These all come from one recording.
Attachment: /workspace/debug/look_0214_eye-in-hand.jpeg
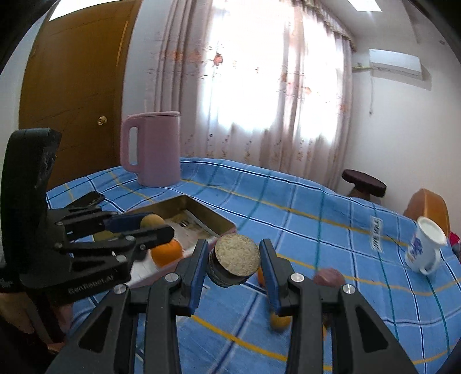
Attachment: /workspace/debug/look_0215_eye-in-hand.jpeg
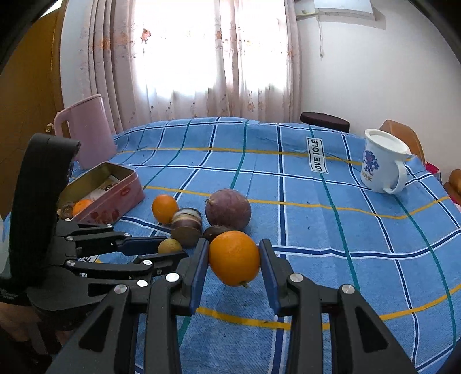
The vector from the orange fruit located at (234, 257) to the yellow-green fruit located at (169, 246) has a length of 0.082 m.
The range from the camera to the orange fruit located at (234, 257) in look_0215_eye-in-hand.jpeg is 0.105 m.
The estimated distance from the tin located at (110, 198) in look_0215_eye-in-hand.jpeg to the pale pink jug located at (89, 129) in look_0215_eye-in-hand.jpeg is 0.345 m.
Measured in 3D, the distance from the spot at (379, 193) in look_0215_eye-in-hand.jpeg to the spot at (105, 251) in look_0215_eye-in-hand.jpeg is 0.411 m.
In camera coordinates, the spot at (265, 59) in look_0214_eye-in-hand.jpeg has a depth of 1.045 m.
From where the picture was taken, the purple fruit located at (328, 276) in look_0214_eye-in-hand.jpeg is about 0.177 m away.
